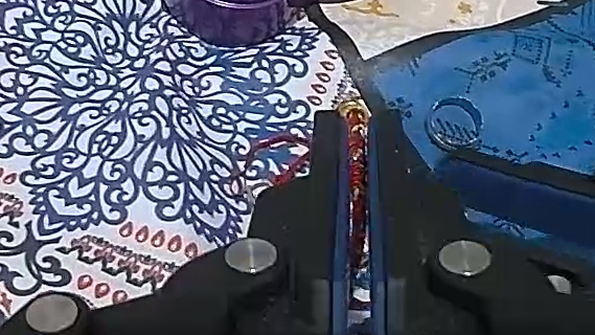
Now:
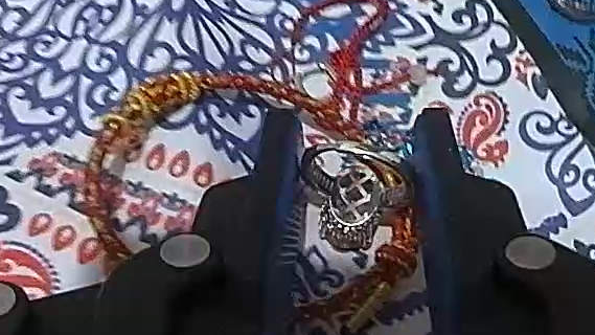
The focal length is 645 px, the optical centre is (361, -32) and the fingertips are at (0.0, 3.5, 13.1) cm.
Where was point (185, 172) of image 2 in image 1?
[179, 249]
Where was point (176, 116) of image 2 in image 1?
[170, 212]
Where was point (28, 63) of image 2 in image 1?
[58, 172]
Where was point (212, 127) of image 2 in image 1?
[195, 219]
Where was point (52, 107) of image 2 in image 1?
[81, 204]
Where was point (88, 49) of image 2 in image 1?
[102, 164]
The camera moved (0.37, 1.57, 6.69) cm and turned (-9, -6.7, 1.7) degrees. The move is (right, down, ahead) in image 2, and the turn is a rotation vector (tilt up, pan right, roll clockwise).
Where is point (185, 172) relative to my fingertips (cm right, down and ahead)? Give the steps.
In image 1: (179, 249)
Lens distortion: too large to triangulate
Depth by eye ≈ 11.6 cm
Right of the camera ≈ -3.4 cm
Down from the camera ≈ 3.9 cm
From the fingertips = (right, down, depth) - fingertips = (-3.4, 3.9, 11.6) - (0.0, 3.5, 13.1) = (-3.4, 0.4, -1.5) cm
Between the fingers? maybe
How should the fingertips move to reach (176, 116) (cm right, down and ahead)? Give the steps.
In image 1: (170, 212)
Lens distortion: too large to triangulate
Depth by eye ≈ 12.5 cm
Right of the camera ≈ -3.8 cm
Down from the camera ≈ 3.0 cm
From the fingertips = (right, down, depth) - fingertips = (-3.8, 3.0, 12.5) - (0.0, 3.5, 13.1) = (-3.8, -0.5, -0.6) cm
Between the fingers? maybe
